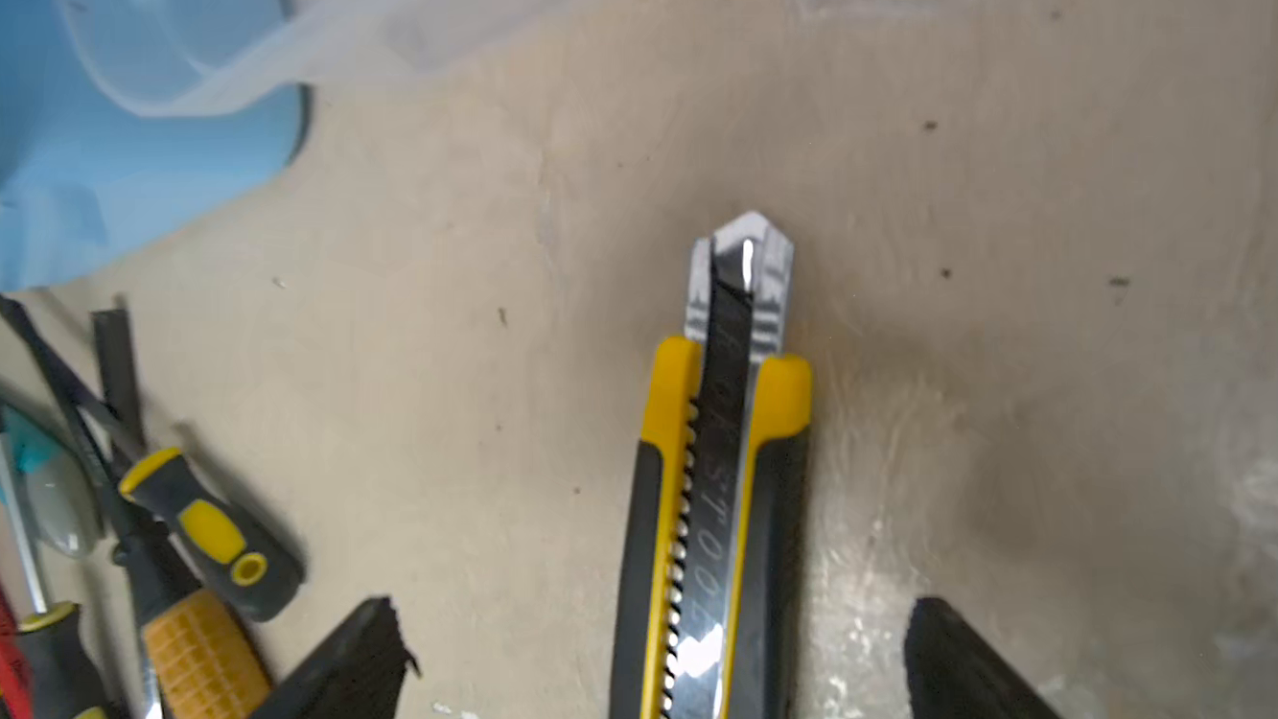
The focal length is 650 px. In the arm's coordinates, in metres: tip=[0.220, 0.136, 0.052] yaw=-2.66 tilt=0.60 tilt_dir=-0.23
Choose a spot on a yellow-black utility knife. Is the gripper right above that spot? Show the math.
Yellow-black utility knife: at (718, 504)
Where the gripper would land: (715, 553)
Error right in the image ≈ 0.000 m
Error up in the image ≈ 0.008 m
Image right, in the arm's axes = (cos(yaw), sin(yaw)) = (cos(-2.66), sin(-2.66)) = (-0.886, -0.463)
Image up, in the arm's axes = (-sin(yaw), cos(yaw)) = (0.463, -0.886)
Move = error right × image right + error up × image up = 0.000 × (-0.886, -0.463) + 0.008 × (0.463, -0.886) = (0.004, -0.007) m
Goal = tip + move = (0.220, 0.136) + (0.004, -0.007) = (0.224, 0.129) m
Distance to move = √(0.004² + (-0.007)²) = 0.008 m
Lined up (within 0.02 m)? 0.008 < 0.02, so yes
